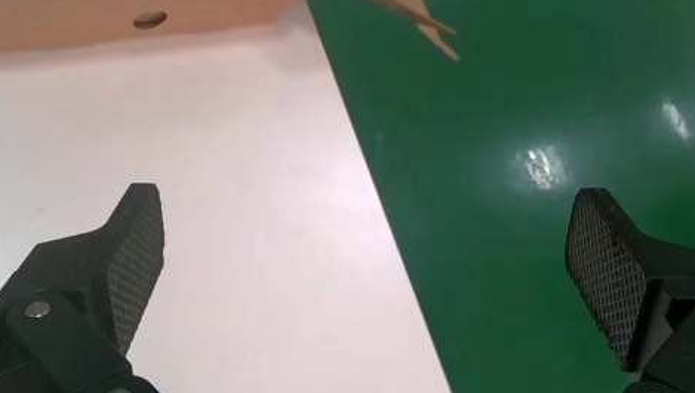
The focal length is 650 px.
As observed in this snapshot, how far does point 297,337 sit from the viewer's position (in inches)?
13.56

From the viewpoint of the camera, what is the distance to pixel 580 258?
0.149m

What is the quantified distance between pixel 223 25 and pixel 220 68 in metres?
0.026

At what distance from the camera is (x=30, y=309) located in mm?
98

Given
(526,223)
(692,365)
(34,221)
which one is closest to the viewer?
(692,365)

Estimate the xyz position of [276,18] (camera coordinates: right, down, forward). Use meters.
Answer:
(-0.044, -0.110, 0.393)

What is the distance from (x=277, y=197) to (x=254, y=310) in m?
0.065

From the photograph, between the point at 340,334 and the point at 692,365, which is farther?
the point at 340,334

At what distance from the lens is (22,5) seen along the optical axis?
0.291 meters

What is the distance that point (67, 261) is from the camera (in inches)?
4.44

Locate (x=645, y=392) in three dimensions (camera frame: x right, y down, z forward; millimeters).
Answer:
(39, 25, 86)

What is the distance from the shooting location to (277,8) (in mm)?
382

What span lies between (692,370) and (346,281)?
0.281 m

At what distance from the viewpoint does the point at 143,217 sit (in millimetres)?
133

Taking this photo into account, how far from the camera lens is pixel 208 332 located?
0.326 m

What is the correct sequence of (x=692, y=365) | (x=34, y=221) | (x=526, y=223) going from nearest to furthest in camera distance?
(x=692, y=365) < (x=34, y=221) < (x=526, y=223)

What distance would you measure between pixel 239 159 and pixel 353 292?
0.324 feet

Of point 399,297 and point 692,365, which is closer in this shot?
point 692,365

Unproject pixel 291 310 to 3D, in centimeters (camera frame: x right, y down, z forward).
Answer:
(-3.0, 6.1, 34.8)

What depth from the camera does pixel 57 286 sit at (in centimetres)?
10.6

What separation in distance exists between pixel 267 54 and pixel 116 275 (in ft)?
0.966

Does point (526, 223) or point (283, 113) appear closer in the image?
point (283, 113)

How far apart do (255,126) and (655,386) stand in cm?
30.9
